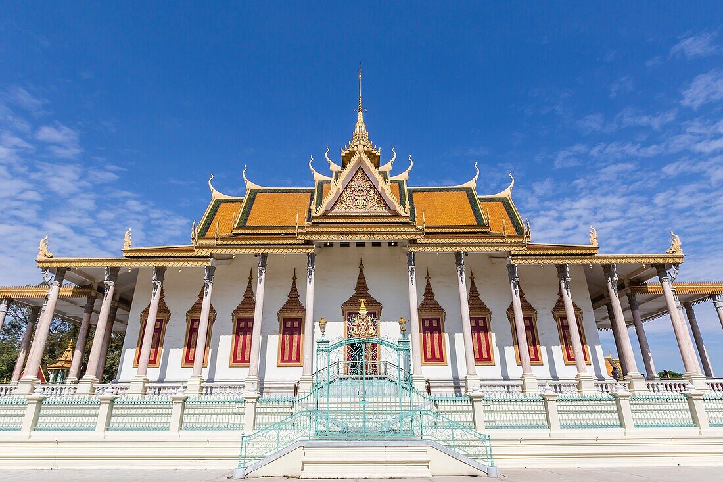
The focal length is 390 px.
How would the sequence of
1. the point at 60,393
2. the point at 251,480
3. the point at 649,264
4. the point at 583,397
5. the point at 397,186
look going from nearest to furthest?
the point at 251,480 → the point at 583,397 → the point at 60,393 → the point at 649,264 → the point at 397,186

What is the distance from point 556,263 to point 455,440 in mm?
9986

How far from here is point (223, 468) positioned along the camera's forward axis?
29.9 feet

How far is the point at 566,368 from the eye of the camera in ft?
54.1

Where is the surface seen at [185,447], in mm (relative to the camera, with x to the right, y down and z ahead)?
(-4239, 4957, 9477)

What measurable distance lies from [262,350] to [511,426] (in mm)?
10559

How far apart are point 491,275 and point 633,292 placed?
6441 millimetres

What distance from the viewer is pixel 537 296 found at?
17844 millimetres

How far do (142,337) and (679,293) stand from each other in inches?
941

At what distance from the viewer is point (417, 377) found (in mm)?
13945

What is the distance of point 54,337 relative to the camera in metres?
35.9

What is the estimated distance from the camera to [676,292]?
17453mm

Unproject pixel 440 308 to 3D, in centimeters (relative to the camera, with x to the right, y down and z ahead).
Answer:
(350, 297, 1745)

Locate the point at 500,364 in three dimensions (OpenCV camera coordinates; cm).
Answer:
(580, 516, 1647)

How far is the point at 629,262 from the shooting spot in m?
16.0

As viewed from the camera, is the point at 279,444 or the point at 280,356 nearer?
the point at 279,444

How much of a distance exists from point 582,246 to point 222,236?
51.0ft

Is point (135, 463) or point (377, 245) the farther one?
point (377, 245)

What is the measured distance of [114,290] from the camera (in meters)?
16.9

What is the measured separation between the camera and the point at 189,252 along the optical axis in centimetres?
1659

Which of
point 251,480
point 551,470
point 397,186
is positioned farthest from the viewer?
point 397,186

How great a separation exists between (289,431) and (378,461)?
244 centimetres

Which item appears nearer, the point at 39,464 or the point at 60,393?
the point at 39,464
